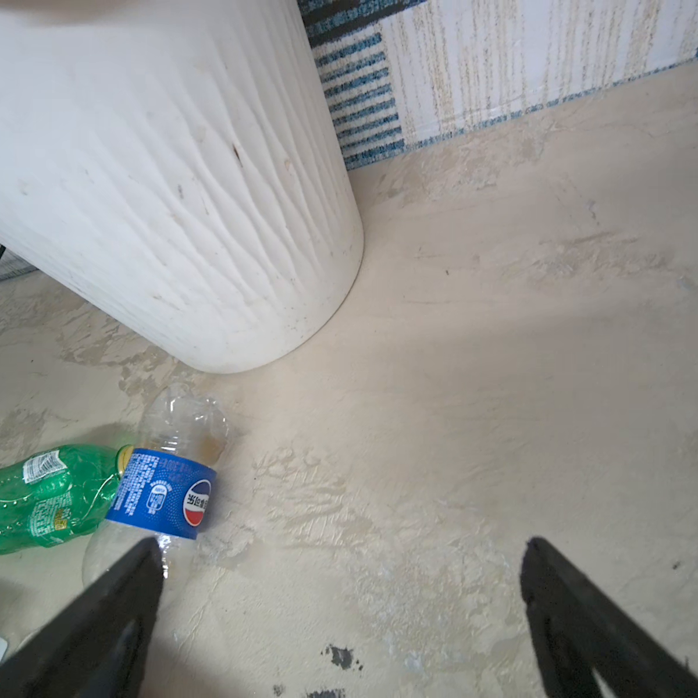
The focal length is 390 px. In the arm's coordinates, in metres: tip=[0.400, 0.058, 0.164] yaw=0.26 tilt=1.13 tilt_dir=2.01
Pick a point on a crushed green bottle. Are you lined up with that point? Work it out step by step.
Crushed green bottle: at (33, 502)
Going straight down, the gripper lands at: (437, 613)
Offset right in the picture ~ -0.287 m
Offset up in the picture ~ 0.072 m
Picture right, in the arm's axes = (cos(yaw), sin(yaw)) = (cos(0.26), sin(0.26)) = (0.966, 0.257)
Picture up, in the arm's axes = (-sin(yaw), cos(yaw)) = (-0.257, 0.966)
Move = offset right * picture right + offset up * picture up = -0.287 * (0.966, 0.257) + 0.072 * (-0.257, 0.966) = (-0.296, -0.004) m
New position = tip + move = (0.400, 0.058) + (-0.296, -0.004) = (0.104, 0.054) m
Distance to move = sqrt((-0.296)**2 + (-0.004)**2) = 0.296 m
Lined up (within 0.02 m)? 0.296 >= 0.02, so no
